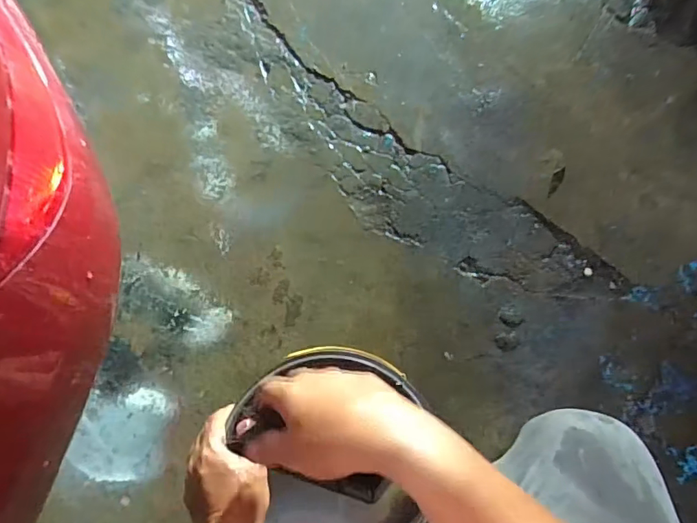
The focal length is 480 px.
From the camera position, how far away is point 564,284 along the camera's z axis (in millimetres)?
754

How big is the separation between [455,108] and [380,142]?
0.446ft

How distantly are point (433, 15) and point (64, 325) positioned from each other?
742 mm

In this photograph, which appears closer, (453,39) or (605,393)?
(605,393)

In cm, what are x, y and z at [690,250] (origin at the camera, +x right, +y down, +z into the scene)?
(55.3, -1.5, 77.0)

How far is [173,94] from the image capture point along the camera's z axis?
797mm

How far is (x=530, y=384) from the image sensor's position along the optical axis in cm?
72.8

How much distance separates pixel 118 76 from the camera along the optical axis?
2.600 feet

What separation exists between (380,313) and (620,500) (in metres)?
0.424

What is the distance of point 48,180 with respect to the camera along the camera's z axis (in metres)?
0.323

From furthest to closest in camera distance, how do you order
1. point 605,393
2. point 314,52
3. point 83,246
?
point 314,52, point 605,393, point 83,246

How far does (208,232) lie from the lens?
756mm

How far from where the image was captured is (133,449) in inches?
27.69

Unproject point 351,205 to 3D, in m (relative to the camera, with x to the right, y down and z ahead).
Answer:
(0.007, -0.085, 0.769)

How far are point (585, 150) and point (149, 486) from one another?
2.776ft

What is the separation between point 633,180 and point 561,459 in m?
0.544

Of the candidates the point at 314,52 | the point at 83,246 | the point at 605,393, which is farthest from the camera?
the point at 314,52

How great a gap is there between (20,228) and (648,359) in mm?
813

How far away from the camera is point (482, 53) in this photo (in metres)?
0.820

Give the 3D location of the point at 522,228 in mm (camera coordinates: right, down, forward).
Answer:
(277, -49, 766)

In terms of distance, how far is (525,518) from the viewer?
276mm

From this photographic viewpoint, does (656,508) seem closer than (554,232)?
Yes

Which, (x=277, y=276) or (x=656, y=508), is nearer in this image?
(x=656, y=508)
